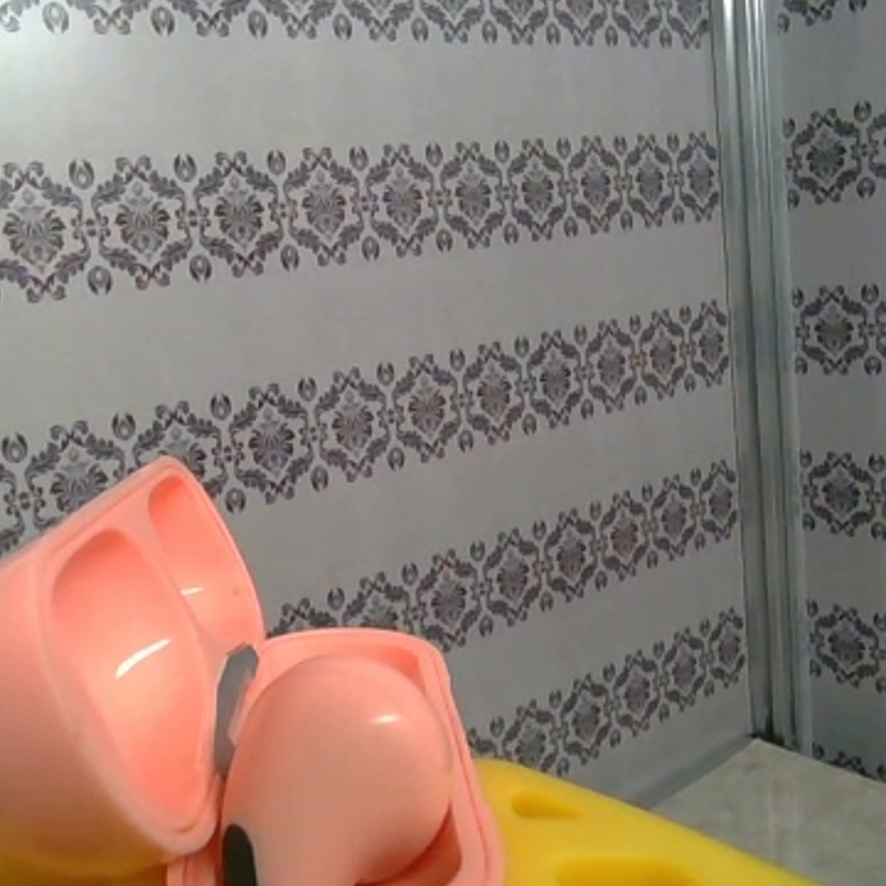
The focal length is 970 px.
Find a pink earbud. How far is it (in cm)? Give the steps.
Pixel: (340, 776)
Opposite edges: (225, 785), (449, 791)
Span in the image = √((449 - 225)² + (791 - 785)²) = 224 px
Actual span ≈ 1.5 cm
Distance = focal length × actual span / span in the image = 970 × 1.5 / 224 = 6.5 cm
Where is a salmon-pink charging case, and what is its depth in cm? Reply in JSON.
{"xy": [67, 776], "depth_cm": 5.4}
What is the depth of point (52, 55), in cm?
49.4
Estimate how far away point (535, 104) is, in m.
0.68
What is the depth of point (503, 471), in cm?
68.3
